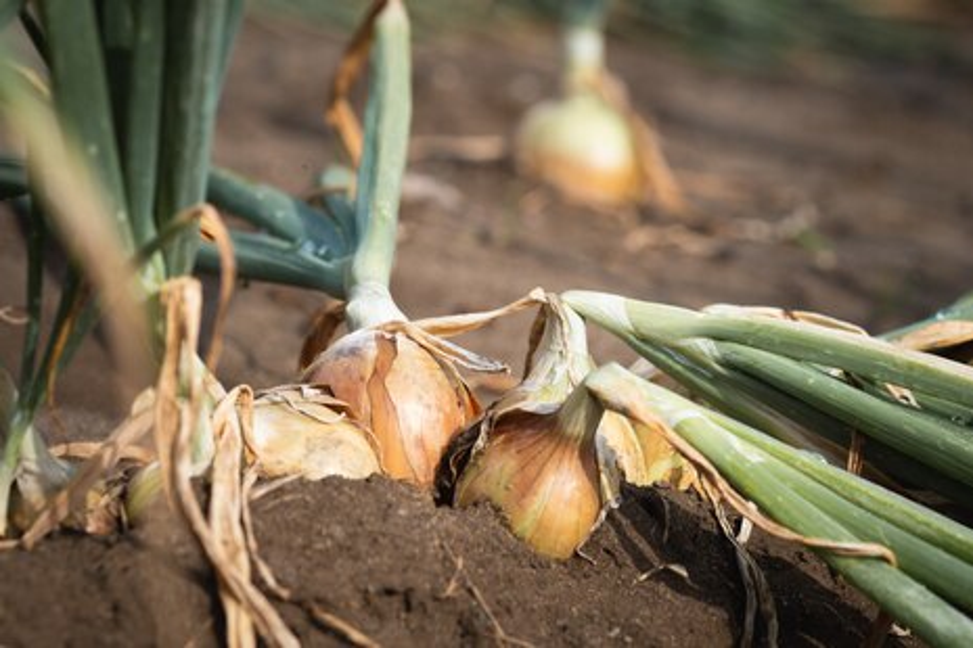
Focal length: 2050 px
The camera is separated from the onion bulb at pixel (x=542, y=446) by 95.5 cm.
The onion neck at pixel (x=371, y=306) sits 103.3 cm from the camera.
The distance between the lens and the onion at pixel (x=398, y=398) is 97.8 cm.
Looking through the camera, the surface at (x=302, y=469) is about 94.6 cm away.
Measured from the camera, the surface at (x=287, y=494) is 91.7 cm away.
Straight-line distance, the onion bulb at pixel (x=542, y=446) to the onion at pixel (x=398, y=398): 7.5 cm.
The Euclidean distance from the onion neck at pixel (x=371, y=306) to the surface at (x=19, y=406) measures 20.2 cm.
